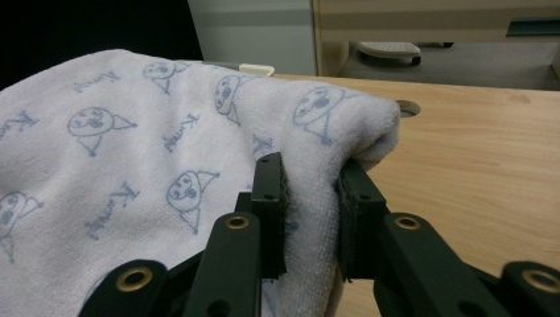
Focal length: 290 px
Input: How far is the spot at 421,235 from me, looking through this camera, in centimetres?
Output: 6.5 centimetres
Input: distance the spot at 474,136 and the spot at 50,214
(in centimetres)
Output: 41.0 centimetres
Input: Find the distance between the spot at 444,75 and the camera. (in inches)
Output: 63.3 inches
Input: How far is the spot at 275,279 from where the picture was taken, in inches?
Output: 3.1 inches
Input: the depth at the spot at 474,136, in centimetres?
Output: 35.1 centimetres
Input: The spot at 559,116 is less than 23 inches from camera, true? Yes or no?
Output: yes
